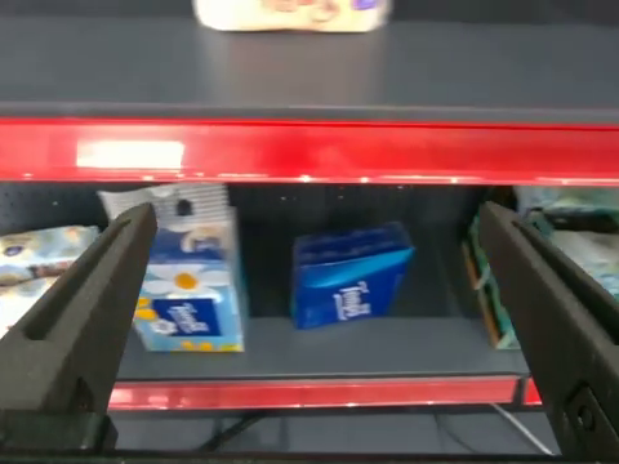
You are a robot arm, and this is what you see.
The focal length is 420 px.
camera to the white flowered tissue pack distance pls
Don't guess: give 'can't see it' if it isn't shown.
I'd estimate 19.6 inches.

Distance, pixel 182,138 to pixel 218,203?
Just about 8.3 inches.

